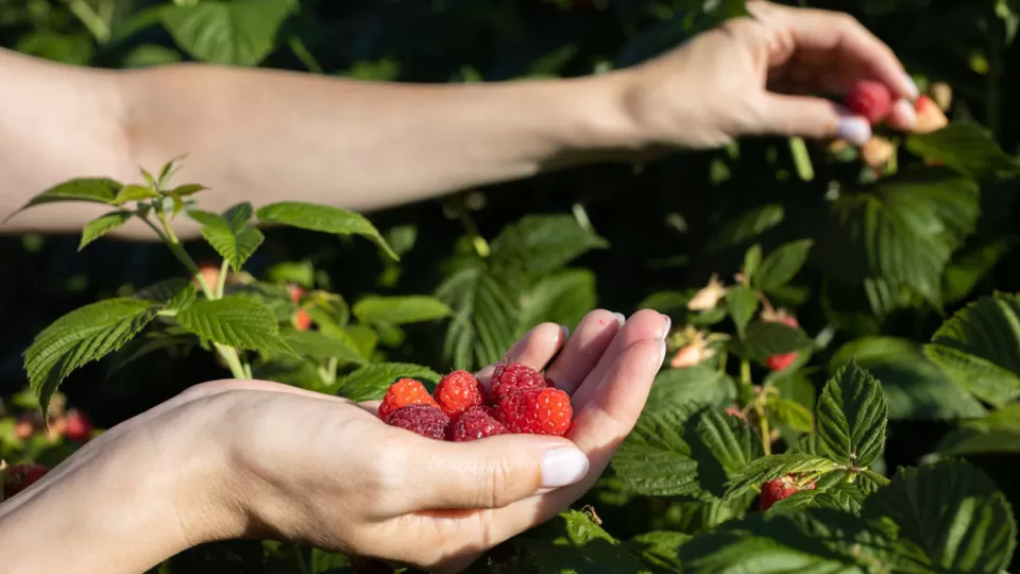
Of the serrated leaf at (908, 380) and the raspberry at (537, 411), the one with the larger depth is the serrated leaf.
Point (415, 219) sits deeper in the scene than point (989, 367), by 28.2 cm.
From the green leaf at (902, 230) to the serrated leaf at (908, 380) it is 6.2 cm.
